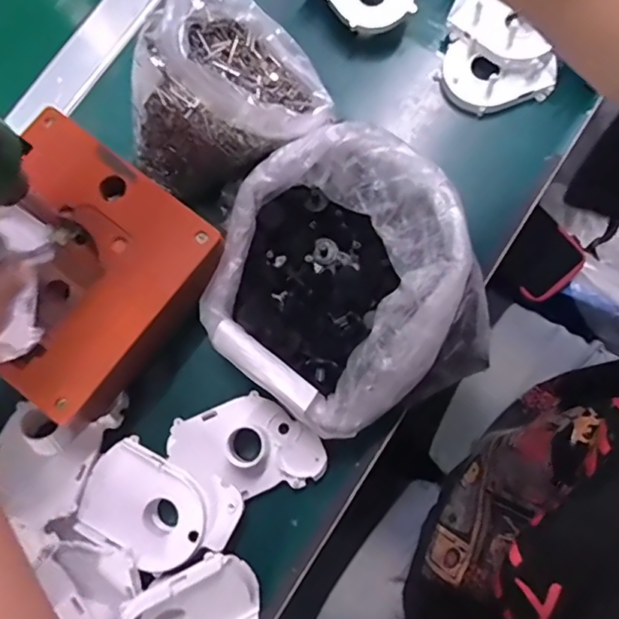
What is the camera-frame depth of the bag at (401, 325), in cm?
37.3
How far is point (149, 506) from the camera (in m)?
0.349
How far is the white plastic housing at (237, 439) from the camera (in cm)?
36.6
